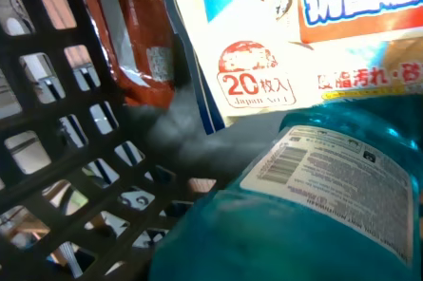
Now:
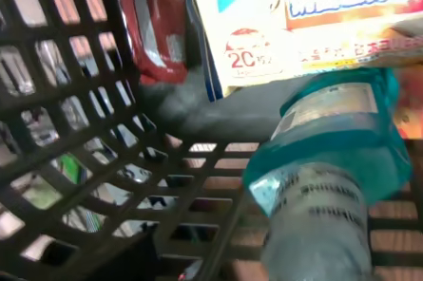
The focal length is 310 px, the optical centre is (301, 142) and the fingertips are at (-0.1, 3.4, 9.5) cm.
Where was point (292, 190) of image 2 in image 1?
out of view
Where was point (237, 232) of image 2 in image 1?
out of view
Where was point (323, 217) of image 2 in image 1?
out of view
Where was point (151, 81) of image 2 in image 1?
[135, 103]
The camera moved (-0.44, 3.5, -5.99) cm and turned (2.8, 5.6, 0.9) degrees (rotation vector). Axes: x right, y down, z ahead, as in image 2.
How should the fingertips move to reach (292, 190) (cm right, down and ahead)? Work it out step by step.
Match in image 1: out of view, so can't triangulate
Depth ≈ 9.9 cm
Right of the camera = (x - centre x) × depth / focal length = (292 - 301) × 9.9 / 310 = -0.3 cm
Down from the camera = (y - centre y) × depth / focal length = (190 - 142) × 9.9 / 310 = 1.5 cm
Offset = (right, down, depth) - fingertips = (-0.3, 1.5, 9.9) - (-0.1, 3.4, 9.5) = (-0.2, -1.9, 0.4) cm
Would closing now pinch that exact spot? maybe
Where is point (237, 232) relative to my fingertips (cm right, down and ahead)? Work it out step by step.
Match in image 1: out of view, so can't triangulate
Depth ≈ 16.9 cm
Right of the camera = (x - centre x) × depth / focal length = (237 - 301) × 16.9 / 310 = -3.5 cm
Down from the camera = (y - centre y) × depth / focal length = (232 - 142) × 16.9 / 310 = 4.9 cm
Offset = (right, down, depth) - fingertips = (-3.5, 4.9, 16.9) - (-0.1, 3.4, 9.5) = (-3.4, 1.5, 7.4) cm
Would closing now pinch that exact spot? no
